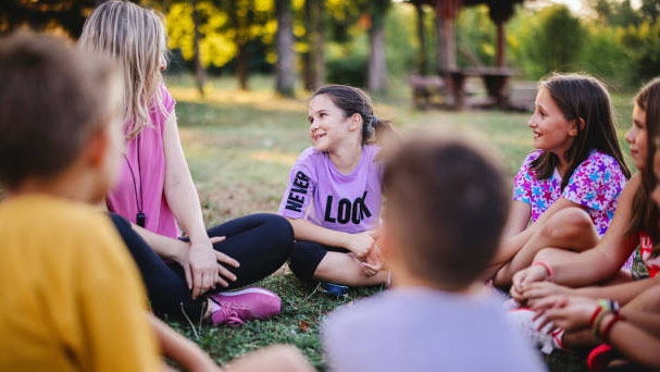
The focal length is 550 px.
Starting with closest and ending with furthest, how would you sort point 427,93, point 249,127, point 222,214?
point 222,214, point 249,127, point 427,93

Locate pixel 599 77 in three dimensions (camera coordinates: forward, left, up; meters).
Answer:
(3.35, -1.64, 0.66)

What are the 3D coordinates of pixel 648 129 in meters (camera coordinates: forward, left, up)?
(1.98, -1.14, 0.20)

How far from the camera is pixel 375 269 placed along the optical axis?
2.90m

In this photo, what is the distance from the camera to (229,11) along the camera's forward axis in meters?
24.3

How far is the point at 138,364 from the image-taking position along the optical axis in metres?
1.11

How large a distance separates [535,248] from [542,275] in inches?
14.1

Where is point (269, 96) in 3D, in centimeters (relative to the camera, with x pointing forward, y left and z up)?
(1897, 209, 309)

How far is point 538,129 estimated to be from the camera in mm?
2881

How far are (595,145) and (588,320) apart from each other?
134cm

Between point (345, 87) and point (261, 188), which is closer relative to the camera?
point (345, 87)

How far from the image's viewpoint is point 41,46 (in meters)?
1.14

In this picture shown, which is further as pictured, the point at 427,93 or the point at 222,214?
the point at 427,93

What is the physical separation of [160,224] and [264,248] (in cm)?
53

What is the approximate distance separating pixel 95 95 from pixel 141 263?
1.26 metres

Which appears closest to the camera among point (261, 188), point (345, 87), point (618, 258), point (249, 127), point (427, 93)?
point (618, 258)

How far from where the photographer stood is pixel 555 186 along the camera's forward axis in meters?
2.94

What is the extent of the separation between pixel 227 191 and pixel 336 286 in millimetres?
2653

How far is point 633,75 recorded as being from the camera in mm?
16406

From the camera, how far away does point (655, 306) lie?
185cm

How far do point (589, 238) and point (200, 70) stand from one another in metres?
17.5

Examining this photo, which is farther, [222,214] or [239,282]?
[222,214]

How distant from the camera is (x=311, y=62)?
2172cm
